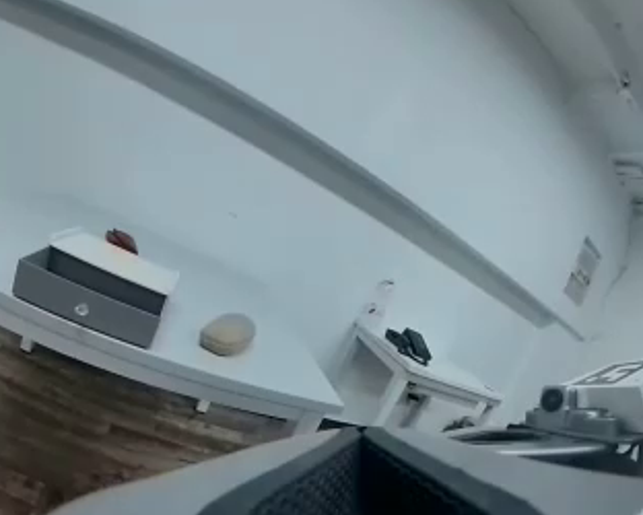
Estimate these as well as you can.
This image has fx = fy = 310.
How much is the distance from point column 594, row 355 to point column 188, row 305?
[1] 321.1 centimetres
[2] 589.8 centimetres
1
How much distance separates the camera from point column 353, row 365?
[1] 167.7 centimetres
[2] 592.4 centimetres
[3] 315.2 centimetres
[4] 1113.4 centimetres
1
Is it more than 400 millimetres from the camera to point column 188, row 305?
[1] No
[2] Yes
2
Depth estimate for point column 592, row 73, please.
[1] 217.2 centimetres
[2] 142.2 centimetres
2
